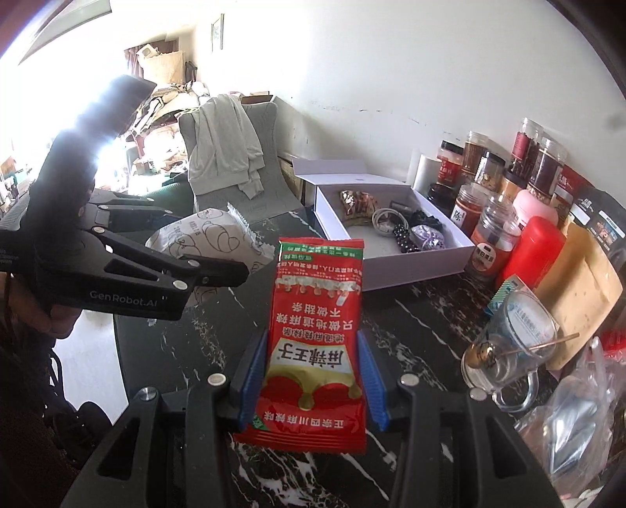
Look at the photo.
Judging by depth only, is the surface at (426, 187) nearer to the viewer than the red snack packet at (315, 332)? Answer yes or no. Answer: no
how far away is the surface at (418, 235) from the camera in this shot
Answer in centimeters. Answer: 41.3 cm
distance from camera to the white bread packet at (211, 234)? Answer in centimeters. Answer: 13.9 cm
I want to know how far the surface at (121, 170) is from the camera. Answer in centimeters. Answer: 199.9 cm
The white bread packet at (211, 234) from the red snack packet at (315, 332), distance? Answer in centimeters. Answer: 8.6 cm
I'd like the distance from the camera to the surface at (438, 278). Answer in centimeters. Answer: 37.0 cm
